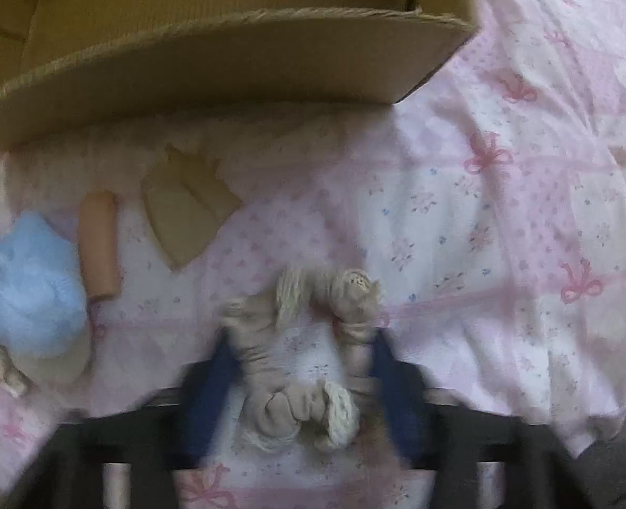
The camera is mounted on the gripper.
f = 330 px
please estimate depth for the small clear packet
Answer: I don't see any small clear packet in this image.
I need to know: is the peach roll nearer the camera than the surface at x=80, y=81 is? Reply YES or NO.
Answer: NO
Order the cardboard box at x=202, y=63 and the surface at x=195, y=317 by distance to the camera: which is closest?
Answer: That's the cardboard box at x=202, y=63.
